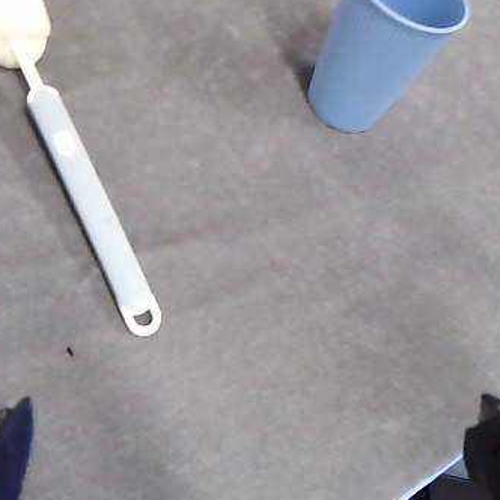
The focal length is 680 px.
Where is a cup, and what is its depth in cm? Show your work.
Location: (383, 62)
Edge pixels: (339, 5), (417, 74)
Size in the image = √((417 − 339)² + (74 − 5)²) = 104 px
Physical size ≈ 6.8 cm
Distance = focal length × physical size / size in the image = 680 × 6.8 / 104 = 44.5 cm
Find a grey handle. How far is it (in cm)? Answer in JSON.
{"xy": [139, 307], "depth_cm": 37.0}
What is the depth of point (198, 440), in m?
0.348
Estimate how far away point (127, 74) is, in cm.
46.7
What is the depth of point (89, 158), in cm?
41.8
